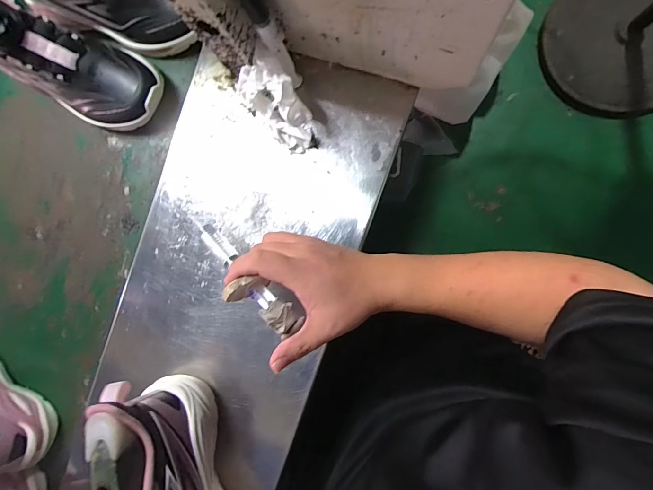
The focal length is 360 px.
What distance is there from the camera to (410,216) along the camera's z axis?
1.031m

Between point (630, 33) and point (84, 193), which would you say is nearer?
point (84, 193)

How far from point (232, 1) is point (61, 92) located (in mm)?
247

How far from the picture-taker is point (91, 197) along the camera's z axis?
1.440ft

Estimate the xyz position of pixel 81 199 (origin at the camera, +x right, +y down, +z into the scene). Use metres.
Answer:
(-0.297, -0.055, 0.437)

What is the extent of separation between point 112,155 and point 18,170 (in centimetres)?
13.5

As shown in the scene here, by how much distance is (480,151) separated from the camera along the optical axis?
3.395 feet

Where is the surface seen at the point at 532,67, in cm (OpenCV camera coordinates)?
(56.2, -48.4, 98.4)

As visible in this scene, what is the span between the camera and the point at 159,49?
1.297 feet

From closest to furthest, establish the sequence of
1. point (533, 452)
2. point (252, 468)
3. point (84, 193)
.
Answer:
point (533, 452), point (252, 468), point (84, 193)

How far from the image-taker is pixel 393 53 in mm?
312

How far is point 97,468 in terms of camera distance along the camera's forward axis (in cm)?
27.8

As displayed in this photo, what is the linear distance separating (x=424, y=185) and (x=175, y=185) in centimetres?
78.2

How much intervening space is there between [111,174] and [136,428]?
0.298m

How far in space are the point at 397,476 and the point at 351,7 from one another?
1.186ft

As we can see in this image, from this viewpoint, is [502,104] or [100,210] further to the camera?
[502,104]

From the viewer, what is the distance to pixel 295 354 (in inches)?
11.39

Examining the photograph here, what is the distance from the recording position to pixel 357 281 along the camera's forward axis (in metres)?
0.308

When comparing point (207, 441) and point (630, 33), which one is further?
point (630, 33)

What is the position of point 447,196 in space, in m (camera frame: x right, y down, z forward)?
(0.349, -0.142, 1.042)

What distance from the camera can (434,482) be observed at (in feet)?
0.870

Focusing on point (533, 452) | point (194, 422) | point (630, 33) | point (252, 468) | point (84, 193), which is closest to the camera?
point (533, 452)

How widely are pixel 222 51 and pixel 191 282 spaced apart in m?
0.232
